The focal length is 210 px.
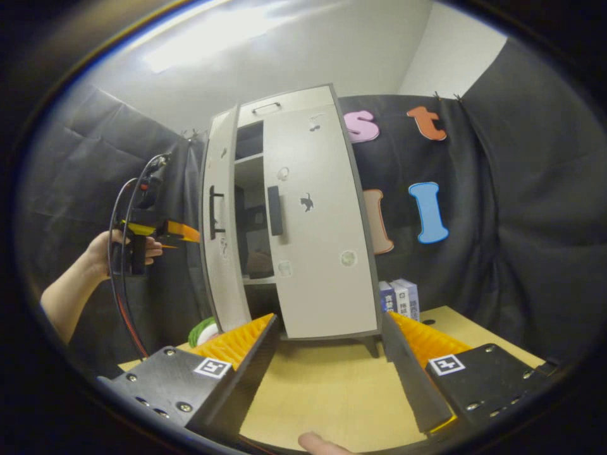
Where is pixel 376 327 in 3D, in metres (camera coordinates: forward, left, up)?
(0.448, -0.185, -0.300)

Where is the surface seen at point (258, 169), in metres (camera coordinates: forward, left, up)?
(0.735, 0.178, 0.253)

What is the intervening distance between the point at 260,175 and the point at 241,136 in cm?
21.1

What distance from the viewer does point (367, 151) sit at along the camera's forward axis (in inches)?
33.42

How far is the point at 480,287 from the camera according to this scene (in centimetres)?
67.8

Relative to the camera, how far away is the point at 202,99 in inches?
58.02

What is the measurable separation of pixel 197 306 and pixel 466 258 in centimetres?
142.8

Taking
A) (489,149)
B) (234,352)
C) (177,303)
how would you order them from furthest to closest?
(177,303), (489,149), (234,352)

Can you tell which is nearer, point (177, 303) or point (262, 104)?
point (262, 104)

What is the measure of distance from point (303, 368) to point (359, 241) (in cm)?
50.9

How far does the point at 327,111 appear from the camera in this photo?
1.873 ft

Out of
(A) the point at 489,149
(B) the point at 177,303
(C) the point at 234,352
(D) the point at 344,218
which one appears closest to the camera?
(C) the point at 234,352

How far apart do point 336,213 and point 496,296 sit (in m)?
1.036

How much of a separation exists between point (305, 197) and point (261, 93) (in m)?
1.865

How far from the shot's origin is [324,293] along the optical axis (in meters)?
0.488

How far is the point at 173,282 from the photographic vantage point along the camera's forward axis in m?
0.967

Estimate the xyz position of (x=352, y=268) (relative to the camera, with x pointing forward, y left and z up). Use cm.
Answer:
(48.0, -12.0, -11.7)

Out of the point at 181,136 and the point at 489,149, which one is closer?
the point at 489,149

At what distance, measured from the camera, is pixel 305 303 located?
49.7cm

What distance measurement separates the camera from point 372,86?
1611 millimetres

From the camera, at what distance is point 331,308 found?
47.8cm

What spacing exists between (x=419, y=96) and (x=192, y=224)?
1.551m

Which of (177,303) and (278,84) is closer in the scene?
(177,303)
